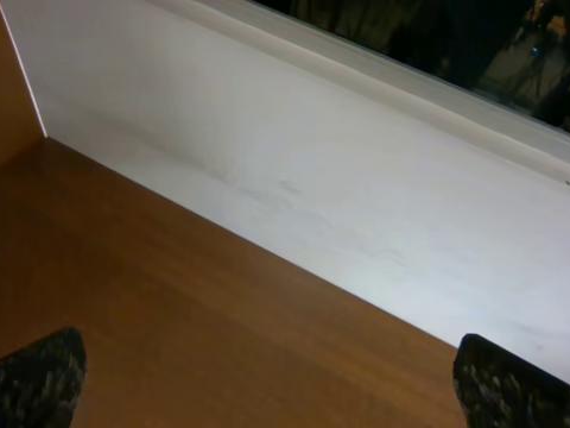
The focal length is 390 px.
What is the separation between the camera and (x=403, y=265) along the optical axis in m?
0.604

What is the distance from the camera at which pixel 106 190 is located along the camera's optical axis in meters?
0.734

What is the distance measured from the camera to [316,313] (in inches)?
26.17

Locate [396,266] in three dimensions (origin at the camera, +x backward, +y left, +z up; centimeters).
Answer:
(-61.3, -17.6, -8.4)

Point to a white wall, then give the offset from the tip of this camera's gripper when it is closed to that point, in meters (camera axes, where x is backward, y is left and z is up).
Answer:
(349, 178), offset (-0.442, -0.092, 0.083)

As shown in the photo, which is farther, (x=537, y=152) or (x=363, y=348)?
(x=363, y=348)

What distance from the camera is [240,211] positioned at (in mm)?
685

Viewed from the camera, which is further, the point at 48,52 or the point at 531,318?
the point at 48,52

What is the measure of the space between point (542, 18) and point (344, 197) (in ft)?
5.024

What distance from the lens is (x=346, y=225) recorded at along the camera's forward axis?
60.0cm

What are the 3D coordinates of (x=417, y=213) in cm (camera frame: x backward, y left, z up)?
(-52.7, -18.0, 0.1)

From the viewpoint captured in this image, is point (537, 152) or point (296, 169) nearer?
point (537, 152)

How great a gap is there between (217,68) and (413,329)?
54.0 cm

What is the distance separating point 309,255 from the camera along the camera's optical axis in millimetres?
687

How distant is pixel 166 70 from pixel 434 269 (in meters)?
0.489

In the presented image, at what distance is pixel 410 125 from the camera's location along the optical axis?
45.0 cm

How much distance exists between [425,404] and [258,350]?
27.7 centimetres

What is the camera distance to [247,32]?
461 mm
